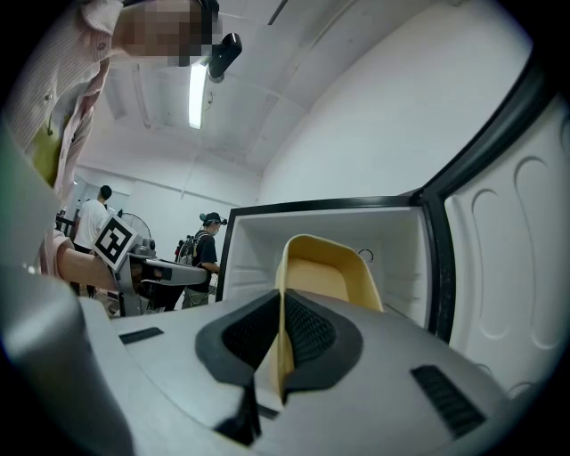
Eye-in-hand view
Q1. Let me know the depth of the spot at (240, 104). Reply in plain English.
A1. It's roughly 1.49 metres from the lens.

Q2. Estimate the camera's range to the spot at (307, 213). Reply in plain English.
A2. The camera is 0.24 metres from the spot at (307, 213).

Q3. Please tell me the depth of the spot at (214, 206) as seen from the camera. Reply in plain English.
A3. Depth: 2.28 metres.

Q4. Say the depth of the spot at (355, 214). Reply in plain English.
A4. Its depth is about 0.22 metres.

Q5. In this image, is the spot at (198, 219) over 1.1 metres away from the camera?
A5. Yes.

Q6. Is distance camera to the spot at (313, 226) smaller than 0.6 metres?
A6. Yes.

